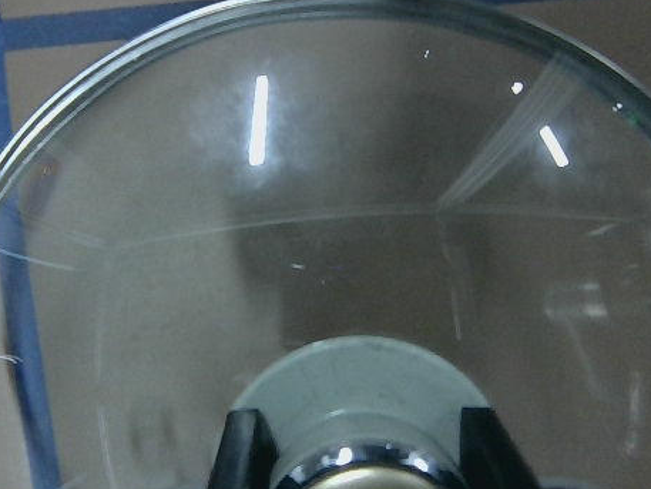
Input: From the camera, how far is the point at (168, 295)?
Output: 22.8 cm
Input: Does the point at (456, 408) appear closer to the camera than the point at (449, 148) in this picture?
Output: Yes
Input: How far away does the point at (586, 421) sit from the point where this was shot?
Output: 23.0 cm
Input: How far from the point at (63, 426) is the point at (586, 421)?
Output: 18.1 cm
Input: Give the depth of the point at (63, 426) relative to the camera.
Output: 23.3 cm
Input: Distance between the point at (314, 170) and the point at (449, 148) please
Output: 4.6 cm
